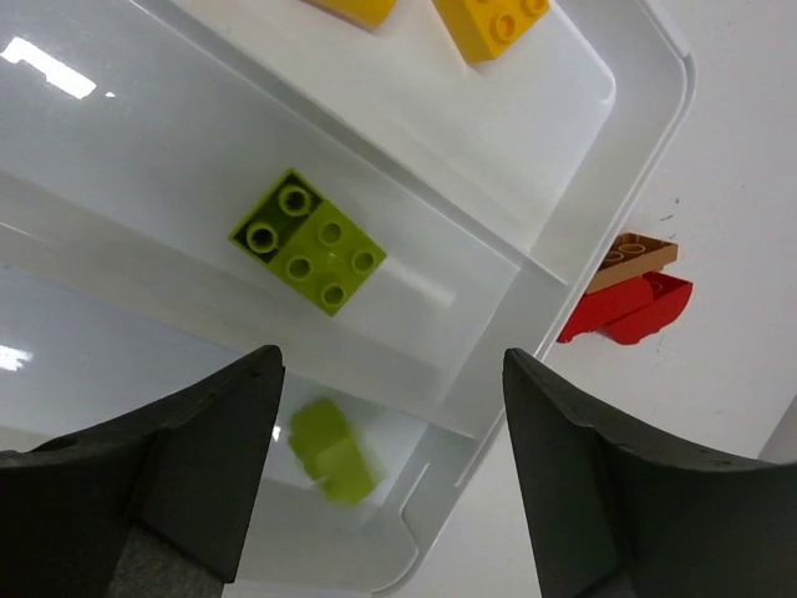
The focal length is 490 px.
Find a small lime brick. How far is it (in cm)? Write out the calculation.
Location: (334, 451)
Endpoints: (301, 407), (363, 499)
Size in the image = sqrt((363 - 301)^2 + (499 - 407)^2) = 111 px
Physical size: about 4.7 cm
Distance = focal length * physical size / size in the image = 490 * 4.7 / 111 = 20.7 cm
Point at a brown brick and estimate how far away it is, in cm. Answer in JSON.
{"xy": [631, 264], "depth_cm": 23.9}
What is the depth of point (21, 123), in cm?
13.8
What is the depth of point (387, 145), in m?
0.190
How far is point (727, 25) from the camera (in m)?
0.259
